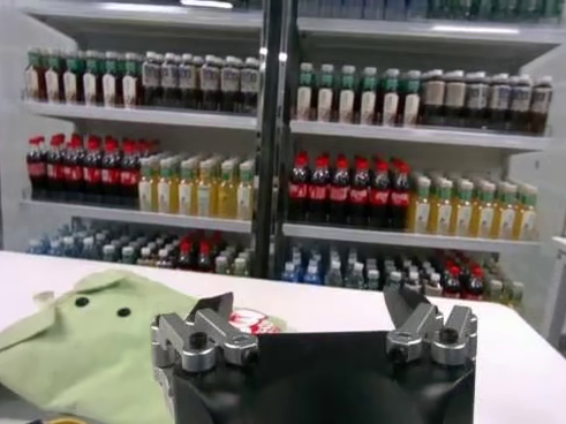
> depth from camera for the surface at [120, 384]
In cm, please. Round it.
35 cm
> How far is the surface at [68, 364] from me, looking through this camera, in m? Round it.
0.36 m
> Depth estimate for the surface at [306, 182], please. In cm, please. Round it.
135 cm
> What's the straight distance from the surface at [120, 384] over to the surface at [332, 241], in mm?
1270 mm
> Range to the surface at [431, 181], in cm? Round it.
133 cm
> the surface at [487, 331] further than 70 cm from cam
no
